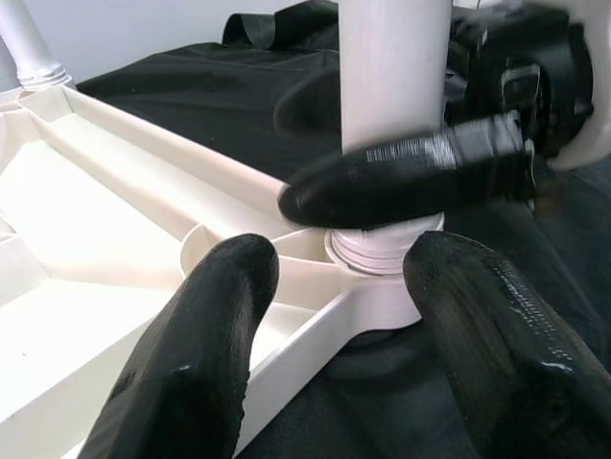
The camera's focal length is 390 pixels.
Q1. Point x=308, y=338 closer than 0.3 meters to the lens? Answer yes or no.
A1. yes

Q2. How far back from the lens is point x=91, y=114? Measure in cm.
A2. 37.4 centimeters

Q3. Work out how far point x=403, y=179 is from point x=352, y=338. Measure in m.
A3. 0.113 meters

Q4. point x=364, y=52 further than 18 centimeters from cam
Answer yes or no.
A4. no

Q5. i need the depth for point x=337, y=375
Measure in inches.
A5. 7.2 inches

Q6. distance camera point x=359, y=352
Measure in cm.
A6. 18.9 centimeters

